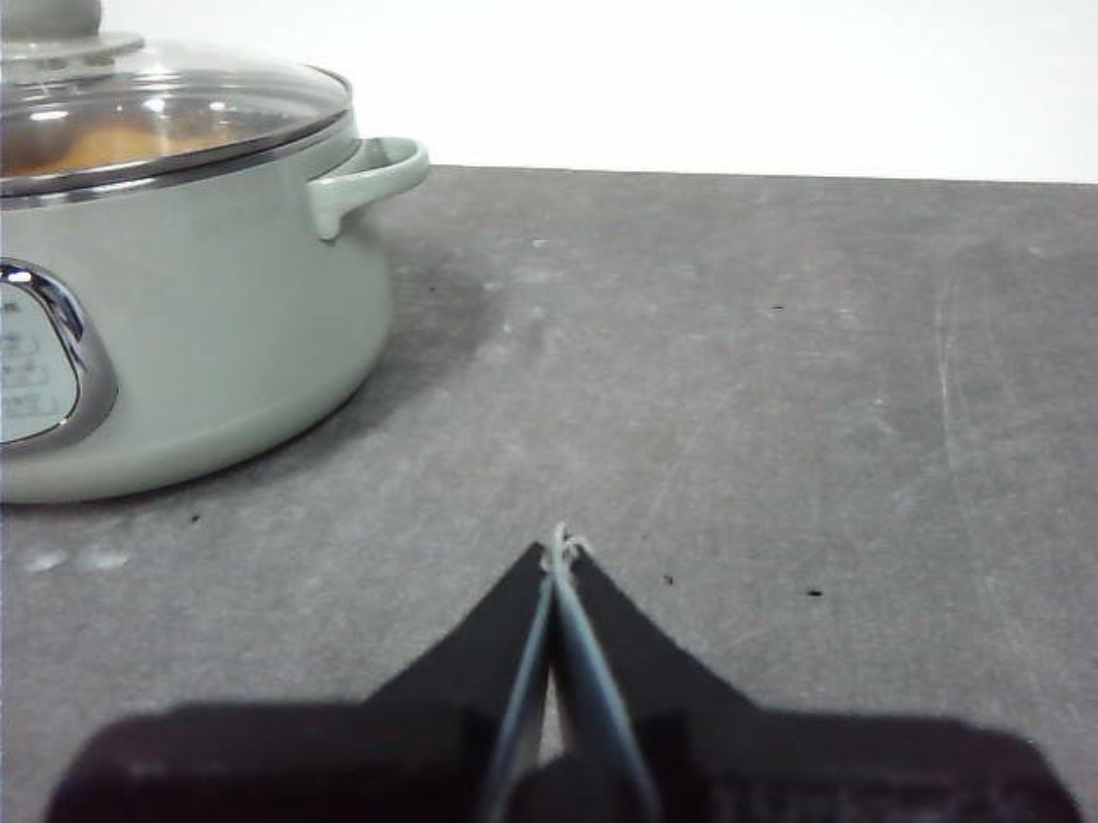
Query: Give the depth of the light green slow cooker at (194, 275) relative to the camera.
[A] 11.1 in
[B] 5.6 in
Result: [A] 11.1 in
